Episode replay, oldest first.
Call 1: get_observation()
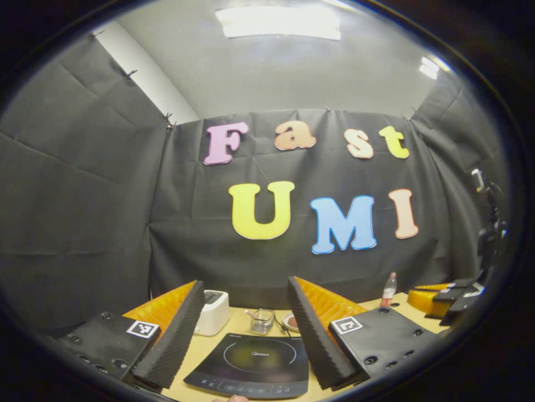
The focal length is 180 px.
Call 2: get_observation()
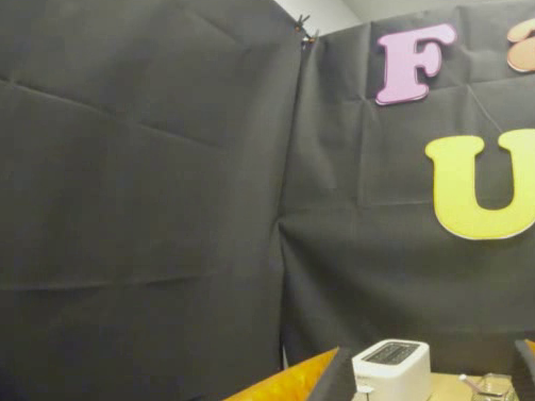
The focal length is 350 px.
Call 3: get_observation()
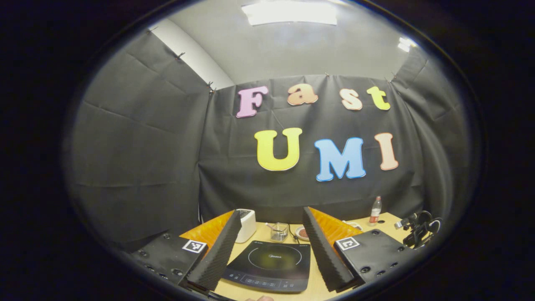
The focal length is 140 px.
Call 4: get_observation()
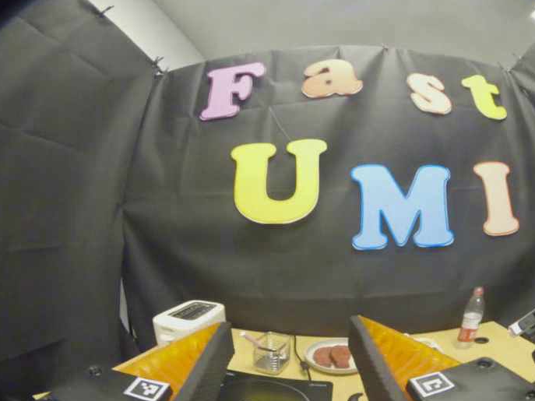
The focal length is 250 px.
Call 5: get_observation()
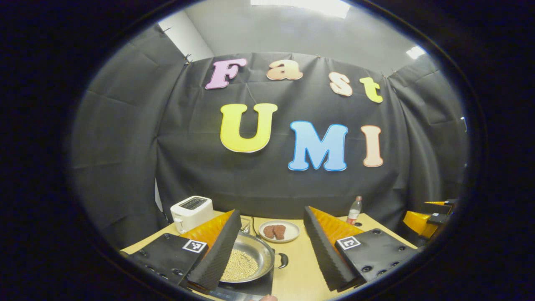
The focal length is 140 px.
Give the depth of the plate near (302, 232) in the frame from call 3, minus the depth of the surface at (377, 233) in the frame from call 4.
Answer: -13.2 centimeters.
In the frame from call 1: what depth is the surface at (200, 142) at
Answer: 112.9 centimeters.
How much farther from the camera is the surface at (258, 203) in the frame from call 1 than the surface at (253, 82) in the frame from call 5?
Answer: 18.6 centimeters.
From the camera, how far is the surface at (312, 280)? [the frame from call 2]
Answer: 109.3 centimeters.
